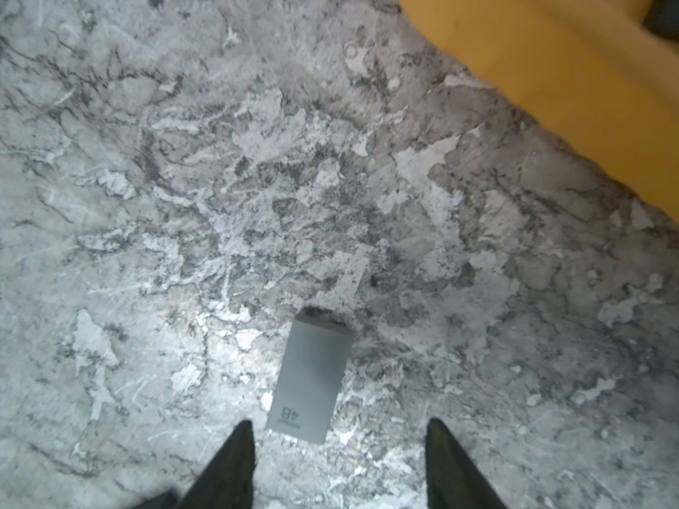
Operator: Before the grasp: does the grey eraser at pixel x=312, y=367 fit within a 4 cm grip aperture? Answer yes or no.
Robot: yes
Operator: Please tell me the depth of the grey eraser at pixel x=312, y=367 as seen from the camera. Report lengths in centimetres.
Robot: About 13.4 cm from the camera.
